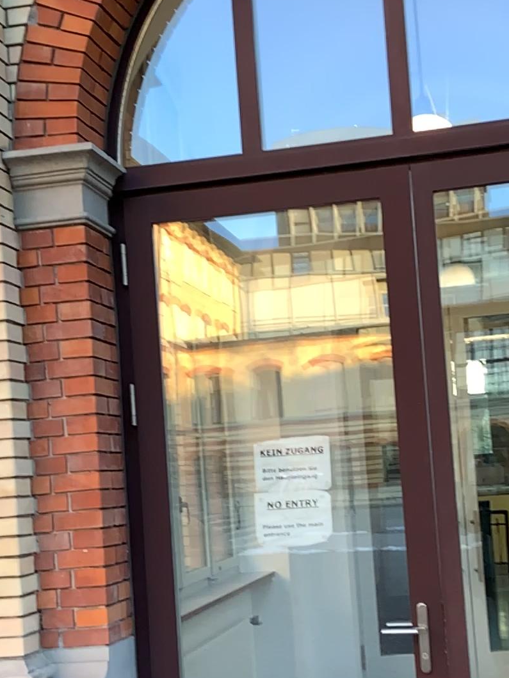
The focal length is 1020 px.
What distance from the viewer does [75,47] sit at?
13.0 ft

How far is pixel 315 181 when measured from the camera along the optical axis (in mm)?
3889

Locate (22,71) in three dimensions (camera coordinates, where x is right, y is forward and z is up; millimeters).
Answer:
(-845, 3910, 979)

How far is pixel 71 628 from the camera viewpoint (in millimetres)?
3658

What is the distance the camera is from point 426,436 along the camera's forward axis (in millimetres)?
3646

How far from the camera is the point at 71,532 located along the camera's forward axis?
371 centimetres

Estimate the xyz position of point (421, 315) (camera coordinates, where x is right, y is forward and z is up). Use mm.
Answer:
(616, 3731, 85)

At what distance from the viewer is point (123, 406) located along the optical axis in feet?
12.8

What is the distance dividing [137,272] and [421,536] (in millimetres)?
1484

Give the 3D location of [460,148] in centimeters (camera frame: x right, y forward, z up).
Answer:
(76, 377, 70)

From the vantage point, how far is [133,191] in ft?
13.3

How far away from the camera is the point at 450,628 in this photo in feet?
11.8

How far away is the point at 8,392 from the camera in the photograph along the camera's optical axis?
3.68m
